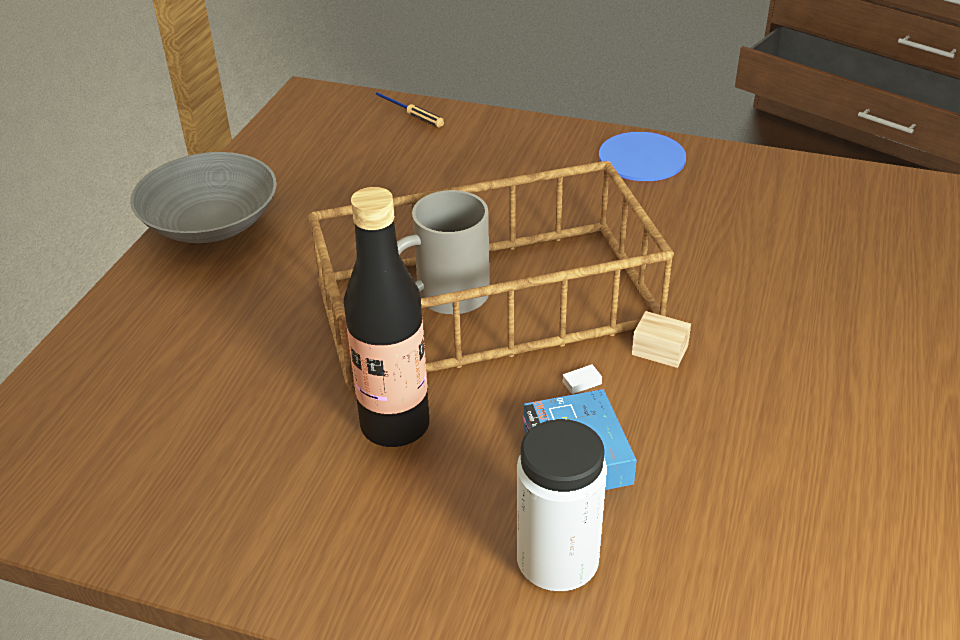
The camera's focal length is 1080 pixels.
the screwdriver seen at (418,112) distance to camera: 51.3 inches.
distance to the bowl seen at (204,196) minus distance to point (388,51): -89.4 inches.
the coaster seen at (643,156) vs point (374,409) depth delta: 13.9 inches.
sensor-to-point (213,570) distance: 32.0 inches.
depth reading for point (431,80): 130.1 inches.
